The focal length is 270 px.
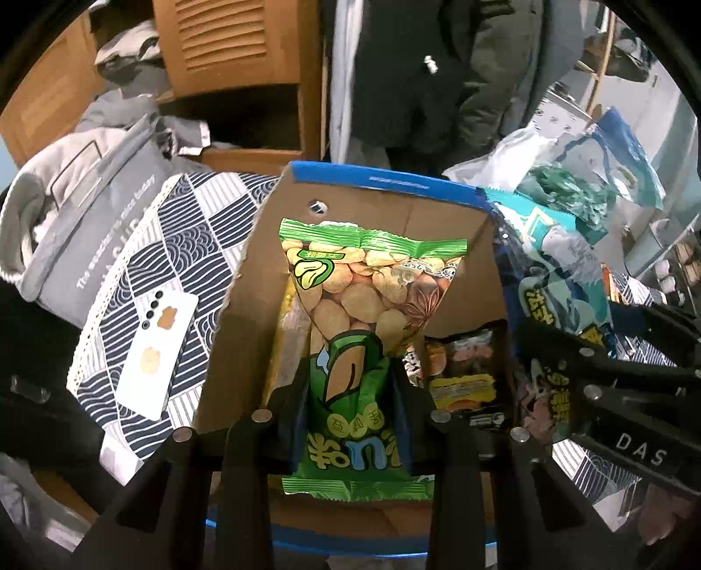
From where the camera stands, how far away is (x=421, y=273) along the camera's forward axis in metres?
0.102

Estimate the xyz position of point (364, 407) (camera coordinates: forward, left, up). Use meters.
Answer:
(0.088, -0.005, -0.039)

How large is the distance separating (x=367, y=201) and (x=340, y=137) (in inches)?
15.20

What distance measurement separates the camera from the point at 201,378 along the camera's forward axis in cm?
24.6

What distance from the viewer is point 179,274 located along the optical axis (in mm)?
296

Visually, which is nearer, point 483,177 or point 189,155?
point 483,177

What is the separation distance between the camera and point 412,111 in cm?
42.4

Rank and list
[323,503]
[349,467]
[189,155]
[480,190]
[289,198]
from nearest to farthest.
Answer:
[349,467]
[480,190]
[323,503]
[289,198]
[189,155]

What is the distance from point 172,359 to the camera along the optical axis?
0.244 meters

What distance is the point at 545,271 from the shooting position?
115mm

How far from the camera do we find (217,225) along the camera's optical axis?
0.336 m

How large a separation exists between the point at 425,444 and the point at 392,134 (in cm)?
52.6

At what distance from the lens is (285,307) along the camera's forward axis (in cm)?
24.9

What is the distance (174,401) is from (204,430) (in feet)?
0.486

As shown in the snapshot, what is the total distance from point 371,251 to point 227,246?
10.89 inches

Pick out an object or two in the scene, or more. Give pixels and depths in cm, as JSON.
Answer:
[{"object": "cardboard box", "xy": [246, 281], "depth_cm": 18.5}, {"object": "green bean packet", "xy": [351, 351], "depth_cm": 8.7}, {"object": "yellow packet", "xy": [287, 338], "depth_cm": 23.2}, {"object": "green broad-bean packet", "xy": [368, 316], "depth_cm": 9.0}]

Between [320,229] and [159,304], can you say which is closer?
[320,229]

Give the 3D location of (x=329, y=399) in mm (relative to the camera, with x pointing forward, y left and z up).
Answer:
(89, 7, -36)
